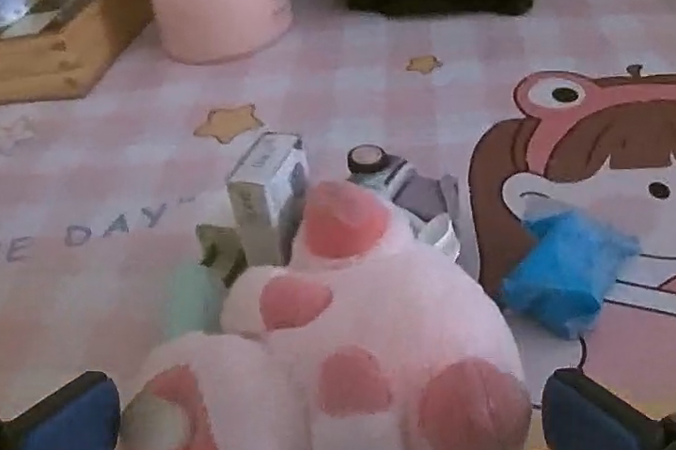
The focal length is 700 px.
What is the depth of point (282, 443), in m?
0.135
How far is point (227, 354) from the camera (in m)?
0.143
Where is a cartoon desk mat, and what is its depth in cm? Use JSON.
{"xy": [660, 145], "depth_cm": 29.6}
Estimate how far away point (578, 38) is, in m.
0.381
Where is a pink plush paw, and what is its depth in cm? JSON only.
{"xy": [331, 389], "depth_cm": 13.8}
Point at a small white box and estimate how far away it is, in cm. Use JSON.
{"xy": [270, 178], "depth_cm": 22.2}
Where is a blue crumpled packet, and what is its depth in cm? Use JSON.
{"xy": [566, 271], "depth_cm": 21.7}
